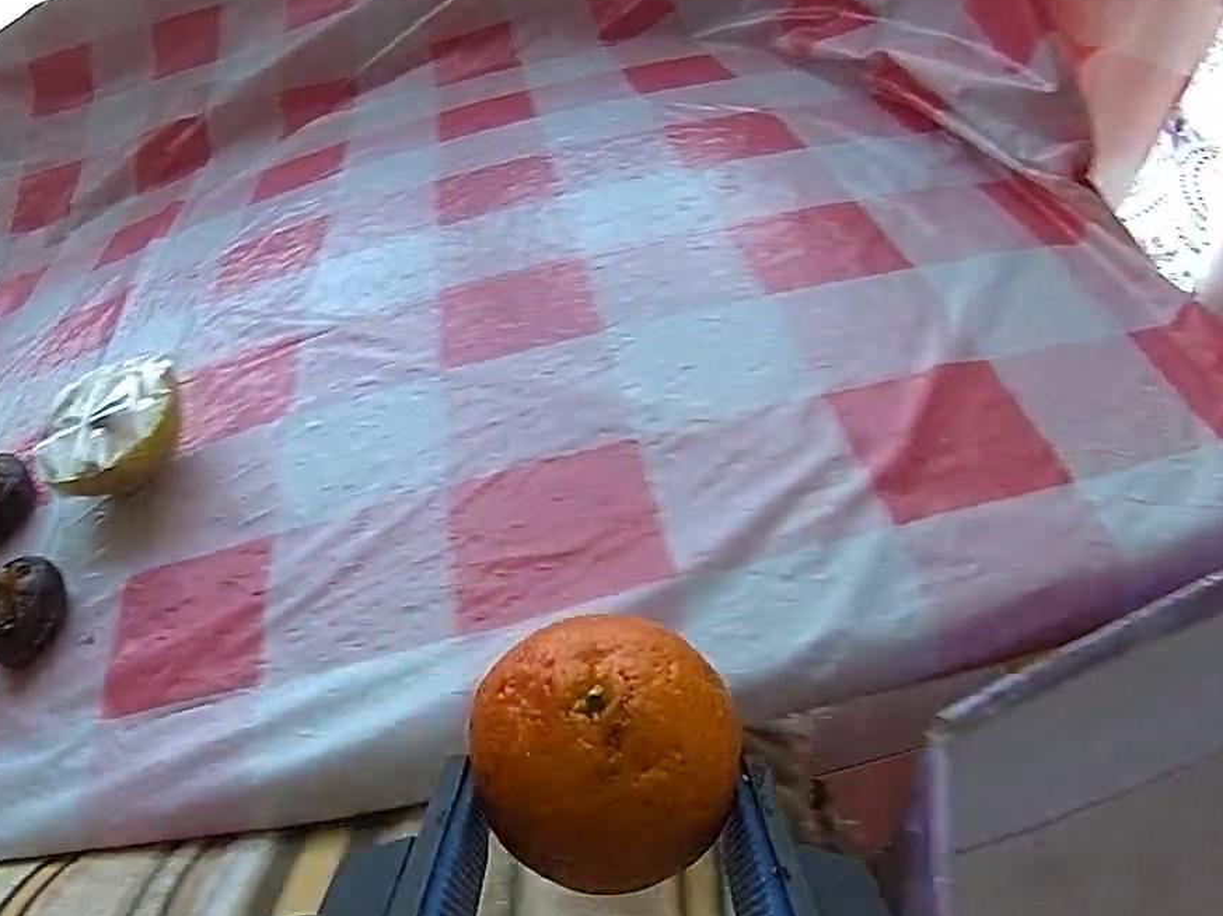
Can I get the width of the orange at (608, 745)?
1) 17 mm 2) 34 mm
2) 34 mm
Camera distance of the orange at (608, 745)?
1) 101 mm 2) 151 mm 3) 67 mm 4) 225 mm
1) 101 mm
